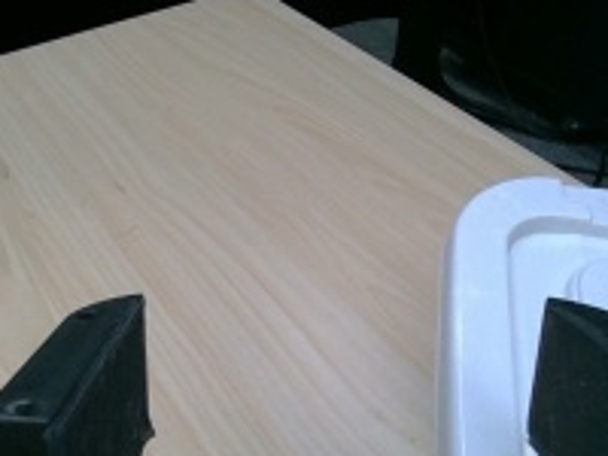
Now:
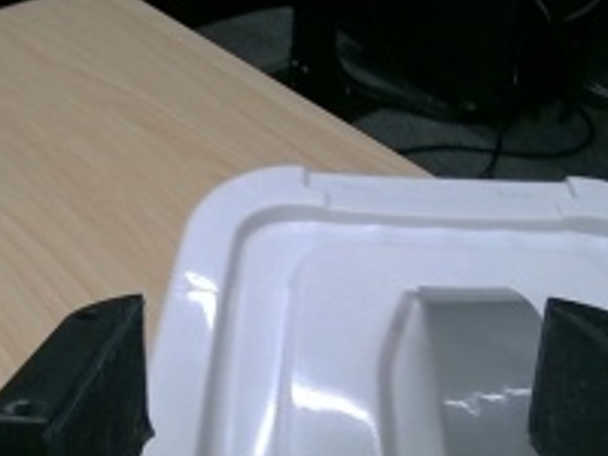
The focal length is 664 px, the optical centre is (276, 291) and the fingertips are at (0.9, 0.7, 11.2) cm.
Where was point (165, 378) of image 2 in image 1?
[472, 381]
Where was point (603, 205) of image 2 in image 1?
out of view
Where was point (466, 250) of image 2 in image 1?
out of view
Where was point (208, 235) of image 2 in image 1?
[479, 242]
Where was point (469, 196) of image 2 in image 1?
out of view
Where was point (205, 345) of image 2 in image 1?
[505, 351]
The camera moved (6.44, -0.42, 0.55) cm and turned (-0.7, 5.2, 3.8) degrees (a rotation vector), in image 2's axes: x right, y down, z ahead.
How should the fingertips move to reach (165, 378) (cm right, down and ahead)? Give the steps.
In image 1: (472, 381)
Lens distortion: small
Corrected for the turn = (472, 381) rotated by (0.7, -5.2, -3.8) degrees = (413, 360)
Shift in x = 413 - 165 = 248 px
Pixels from centre = 413 - 276 = 137 px
Depth = (focal length · move right - pixels from centre · move ahead) / shift = (664 · 6.44 - 137 · 0.55) / 248 = (4276.16 - 75.35) / 248 = 4200.81 / 248 = 16.9 cm
Right of the camera = (x - centre x) · depth / focal length = (165 - 276) · 16.9 / 664 = -2.8 cm
Down from the camera = (y - centre y) · depth / focal length = (378 - 291) · 16.9 / 664 = 2.2 cm
From the fingertips = (right, down, depth) - fingertips = (-2.8, 2.2, 16.9) - (0.9, 0.7, 11.2) = (-3.7, 1.5, 5.7) cm
Would the fingertips close on that exact spot? no
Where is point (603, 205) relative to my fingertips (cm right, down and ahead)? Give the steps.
In image 1: out of view, so can't triangulate
Depth ≈ 22.3 cm
Right of the camera = (x - centre x) · depth / focal length = (603 - 276) · 22.3 / 664 = 11.0 cm
Down from the camera = (y - centre y) · depth / focal length = (205 - 291) · 22.3 / 664 = -2.9 cm
From the fingertips = (right, down, depth) - fingertips = (11.0, -2.9, 22.3) - (0.9, 0.7, 11.2) = (10.1, -3.6, 11.1) cm
Would the fingertips close on that exact spot? no
